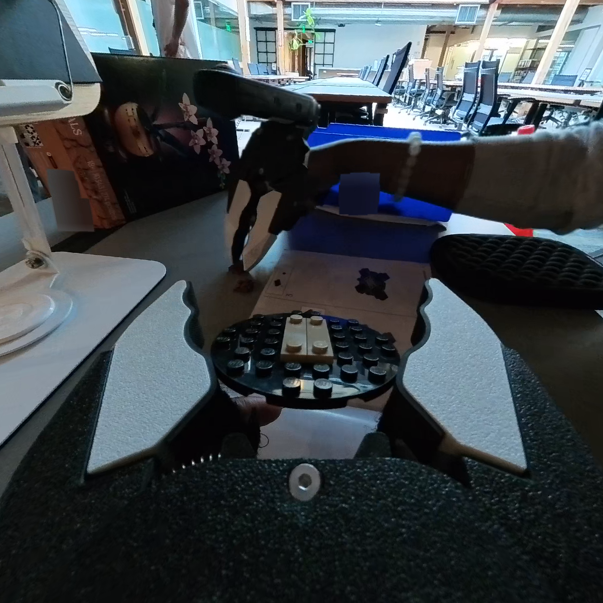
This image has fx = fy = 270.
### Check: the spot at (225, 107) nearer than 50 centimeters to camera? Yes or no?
yes

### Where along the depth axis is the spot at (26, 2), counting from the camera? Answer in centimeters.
19.4 centimeters

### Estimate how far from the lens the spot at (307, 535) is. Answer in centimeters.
4.5 centimeters

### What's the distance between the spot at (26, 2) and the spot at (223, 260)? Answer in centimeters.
23.9 centimeters

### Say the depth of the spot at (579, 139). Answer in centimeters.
25.1 centimeters

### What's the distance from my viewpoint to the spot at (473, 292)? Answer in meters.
0.274 meters

